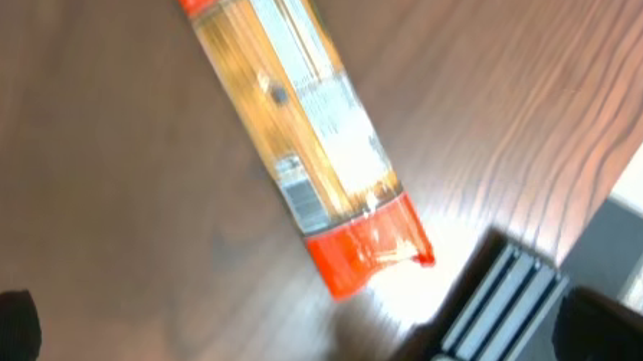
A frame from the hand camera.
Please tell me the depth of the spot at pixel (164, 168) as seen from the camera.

Depth: 366 millimetres.

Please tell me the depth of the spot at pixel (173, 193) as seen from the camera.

Depth: 370 millimetres.

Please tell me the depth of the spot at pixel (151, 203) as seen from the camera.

Depth: 371 millimetres.

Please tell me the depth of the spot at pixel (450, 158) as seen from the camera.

Depth: 376 millimetres.

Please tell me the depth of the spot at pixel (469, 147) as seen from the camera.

Depth: 375 millimetres.

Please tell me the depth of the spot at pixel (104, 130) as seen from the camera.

Depth: 357 millimetres.

